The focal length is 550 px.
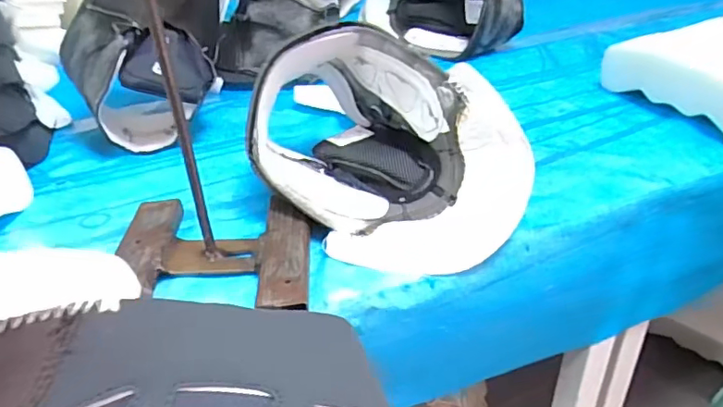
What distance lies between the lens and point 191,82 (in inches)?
25.48

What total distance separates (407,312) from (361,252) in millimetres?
65

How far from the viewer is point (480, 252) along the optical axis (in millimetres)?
474

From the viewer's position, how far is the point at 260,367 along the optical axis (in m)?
0.227

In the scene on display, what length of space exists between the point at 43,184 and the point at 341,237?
1.209 ft

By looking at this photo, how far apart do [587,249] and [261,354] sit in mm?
414

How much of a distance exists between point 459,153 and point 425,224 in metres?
0.080

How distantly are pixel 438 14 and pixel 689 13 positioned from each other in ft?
2.246

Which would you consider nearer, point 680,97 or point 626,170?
point 626,170

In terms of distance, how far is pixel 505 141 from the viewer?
50.6 centimetres

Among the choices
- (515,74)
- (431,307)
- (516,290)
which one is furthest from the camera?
(515,74)

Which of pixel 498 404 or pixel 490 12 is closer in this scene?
pixel 490 12

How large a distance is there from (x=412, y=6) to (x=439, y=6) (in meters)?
0.051

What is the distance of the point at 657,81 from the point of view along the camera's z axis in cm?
74.1

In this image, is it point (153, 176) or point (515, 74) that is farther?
point (515, 74)

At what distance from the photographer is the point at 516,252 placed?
0.504 meters

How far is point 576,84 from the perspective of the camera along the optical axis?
2.802 ft

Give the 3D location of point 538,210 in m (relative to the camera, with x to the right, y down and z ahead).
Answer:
(0.174, 0.007, 0.538)

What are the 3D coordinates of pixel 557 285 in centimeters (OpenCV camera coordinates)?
(20.0, 8.3, 55.7)

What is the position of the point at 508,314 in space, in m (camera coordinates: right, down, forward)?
(0.148, 0.111, 0.551)

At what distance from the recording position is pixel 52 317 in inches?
7.67

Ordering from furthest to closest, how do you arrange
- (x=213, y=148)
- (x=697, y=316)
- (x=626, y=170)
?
(x=697, y=316) → (x=213, y=148) → (x=626, y=170)

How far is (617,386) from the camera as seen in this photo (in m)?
0.779
